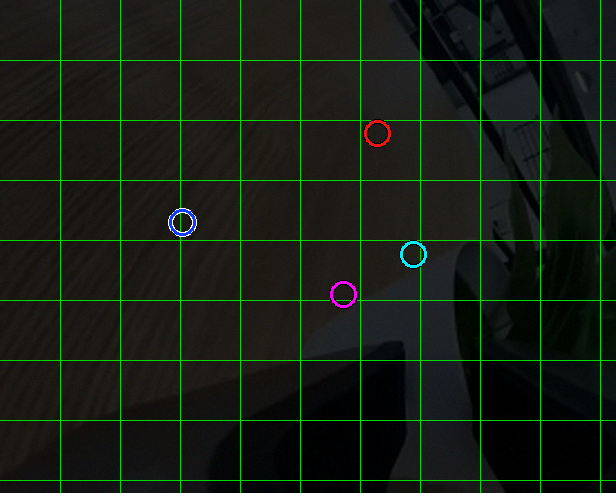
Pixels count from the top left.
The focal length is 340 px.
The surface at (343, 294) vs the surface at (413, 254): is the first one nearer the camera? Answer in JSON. {"value": true}
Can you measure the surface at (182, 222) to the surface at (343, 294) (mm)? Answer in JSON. {"value_mm": 106}
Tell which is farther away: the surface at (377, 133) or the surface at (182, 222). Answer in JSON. {"value": "surface at (377, 133)"}
